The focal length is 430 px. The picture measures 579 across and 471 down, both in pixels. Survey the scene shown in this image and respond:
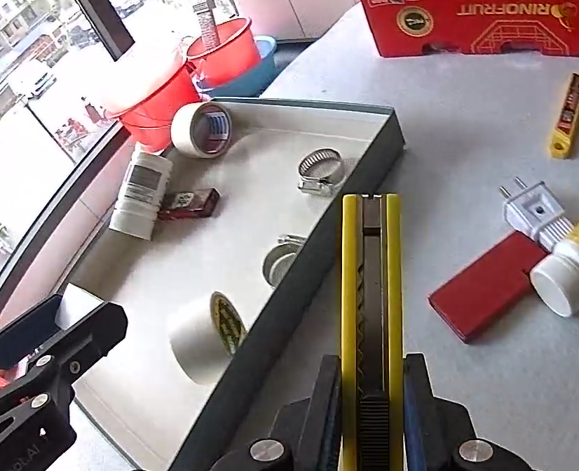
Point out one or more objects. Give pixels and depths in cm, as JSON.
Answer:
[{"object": "yellow knife", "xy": [371, 373], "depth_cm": 10.5}]

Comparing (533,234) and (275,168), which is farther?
(275,168)

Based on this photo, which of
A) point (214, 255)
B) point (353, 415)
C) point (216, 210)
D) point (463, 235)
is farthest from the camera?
point (216, 210)

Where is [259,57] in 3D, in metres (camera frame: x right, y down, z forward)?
(-0.136, -0.671, 1.551)

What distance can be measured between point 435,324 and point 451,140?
0.491 feet

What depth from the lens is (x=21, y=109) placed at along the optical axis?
52.39 inches

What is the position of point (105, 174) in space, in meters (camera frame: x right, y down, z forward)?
(-0.706, -0.232, 1.529)

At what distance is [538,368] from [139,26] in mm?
1765

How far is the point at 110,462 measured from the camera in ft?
0.825

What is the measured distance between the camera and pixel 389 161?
298mm

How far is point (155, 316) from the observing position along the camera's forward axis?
1.016ft

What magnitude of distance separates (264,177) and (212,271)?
3.56 inches

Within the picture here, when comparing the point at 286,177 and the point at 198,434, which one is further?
the point at 286,177

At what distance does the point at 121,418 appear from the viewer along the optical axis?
10.61 inches

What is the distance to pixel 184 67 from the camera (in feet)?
4.493

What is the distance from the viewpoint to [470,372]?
7.72 inches

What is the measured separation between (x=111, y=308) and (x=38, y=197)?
1560 millimetres

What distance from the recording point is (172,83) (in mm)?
1327
